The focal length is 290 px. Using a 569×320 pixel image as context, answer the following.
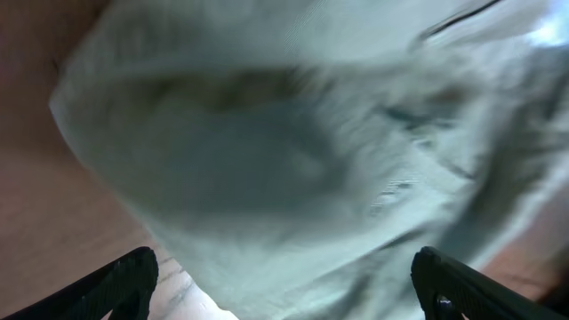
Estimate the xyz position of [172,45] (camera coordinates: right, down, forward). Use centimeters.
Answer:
(-6.9, -6.9, 17.3)

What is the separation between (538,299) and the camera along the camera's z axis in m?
0.261

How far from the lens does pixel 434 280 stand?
0.083 metres

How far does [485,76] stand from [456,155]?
70 mm

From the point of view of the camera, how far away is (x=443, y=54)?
8.70 inches

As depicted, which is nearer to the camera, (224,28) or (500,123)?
(224,28)

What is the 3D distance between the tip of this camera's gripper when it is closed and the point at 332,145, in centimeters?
11.5

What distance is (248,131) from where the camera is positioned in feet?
0.582

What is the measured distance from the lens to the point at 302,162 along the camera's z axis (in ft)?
0.609

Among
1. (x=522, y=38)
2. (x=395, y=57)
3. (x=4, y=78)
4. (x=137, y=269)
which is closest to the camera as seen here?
(x=137, y=269)

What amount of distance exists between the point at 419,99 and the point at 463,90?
0.042 metres

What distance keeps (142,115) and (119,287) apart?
113mm

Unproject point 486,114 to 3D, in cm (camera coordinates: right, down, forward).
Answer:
(16.4, -3.8, 23.5)

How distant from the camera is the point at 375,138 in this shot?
20.7cm

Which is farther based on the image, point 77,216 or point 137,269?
point 77,216

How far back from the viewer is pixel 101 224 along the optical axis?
171mm

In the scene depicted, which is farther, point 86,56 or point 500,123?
point 500,123

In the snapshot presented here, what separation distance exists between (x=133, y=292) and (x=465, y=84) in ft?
0.840

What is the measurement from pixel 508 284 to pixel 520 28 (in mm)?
219

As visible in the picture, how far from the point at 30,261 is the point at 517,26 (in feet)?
1.247

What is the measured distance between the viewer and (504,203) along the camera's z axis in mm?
240

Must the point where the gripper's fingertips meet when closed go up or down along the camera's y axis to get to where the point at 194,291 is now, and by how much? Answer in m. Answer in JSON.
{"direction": "down", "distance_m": 0.051}

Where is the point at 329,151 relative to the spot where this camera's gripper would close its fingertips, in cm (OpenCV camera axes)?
(3.0, -4.0, 9.9)

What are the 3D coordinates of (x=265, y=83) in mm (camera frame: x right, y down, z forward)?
(-14, -51, 189)

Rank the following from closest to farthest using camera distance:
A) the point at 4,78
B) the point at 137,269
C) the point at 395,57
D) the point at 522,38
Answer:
the point at 137,269 → the point at 4,78 → the point at 395,57 → the point at 522,38

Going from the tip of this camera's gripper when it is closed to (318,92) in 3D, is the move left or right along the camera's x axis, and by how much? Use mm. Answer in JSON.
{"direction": "right", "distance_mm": 23}

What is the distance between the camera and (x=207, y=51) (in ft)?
0.586
